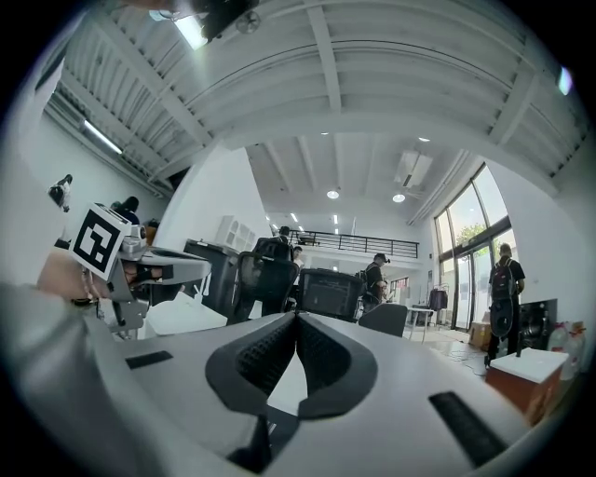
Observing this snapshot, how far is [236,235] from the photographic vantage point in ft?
9.604

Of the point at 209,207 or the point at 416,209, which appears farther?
the point at 416,209

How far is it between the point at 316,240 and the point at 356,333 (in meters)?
6.608

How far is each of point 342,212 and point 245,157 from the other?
4.850 m

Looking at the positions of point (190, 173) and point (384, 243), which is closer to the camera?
point (190, 173)

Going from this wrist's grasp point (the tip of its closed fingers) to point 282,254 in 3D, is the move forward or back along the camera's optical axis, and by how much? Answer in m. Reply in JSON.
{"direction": "forward", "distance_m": 1.033}

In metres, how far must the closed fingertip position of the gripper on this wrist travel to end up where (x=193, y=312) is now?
1.069

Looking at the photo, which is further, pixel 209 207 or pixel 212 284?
pixel 209 207

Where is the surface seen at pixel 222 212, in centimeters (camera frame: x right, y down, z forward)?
(-152.1, -54.5, 259.0)

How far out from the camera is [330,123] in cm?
113.3

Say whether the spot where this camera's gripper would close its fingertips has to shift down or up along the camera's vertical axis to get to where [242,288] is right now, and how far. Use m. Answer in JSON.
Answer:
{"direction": "down", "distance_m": 0.350}

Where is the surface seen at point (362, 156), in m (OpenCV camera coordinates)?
(2.282, -2.958, 4.248)

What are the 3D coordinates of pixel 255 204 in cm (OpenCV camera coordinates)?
(-118.0, -99.2, 376.0)

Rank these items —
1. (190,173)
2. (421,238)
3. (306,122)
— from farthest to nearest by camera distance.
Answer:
(421,238), (190,173), (306,122)

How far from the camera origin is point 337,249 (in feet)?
20.351

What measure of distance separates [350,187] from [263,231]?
429.1cm

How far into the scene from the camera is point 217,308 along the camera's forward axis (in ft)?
3.930

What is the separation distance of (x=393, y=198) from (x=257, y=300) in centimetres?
667.8

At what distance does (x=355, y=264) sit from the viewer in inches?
229.84

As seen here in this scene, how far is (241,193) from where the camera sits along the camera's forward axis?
122.21 inches

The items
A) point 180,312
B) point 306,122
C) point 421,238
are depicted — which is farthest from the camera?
point 421,238

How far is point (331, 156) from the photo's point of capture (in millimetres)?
4599

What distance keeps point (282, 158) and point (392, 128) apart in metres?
4.866

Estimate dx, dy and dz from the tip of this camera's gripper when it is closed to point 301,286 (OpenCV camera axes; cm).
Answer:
(3.4, 31.9, 98.1)

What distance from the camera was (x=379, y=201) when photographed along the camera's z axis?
6.155m

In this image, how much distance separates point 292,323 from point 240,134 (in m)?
2.023

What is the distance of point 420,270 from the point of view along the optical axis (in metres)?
4.907
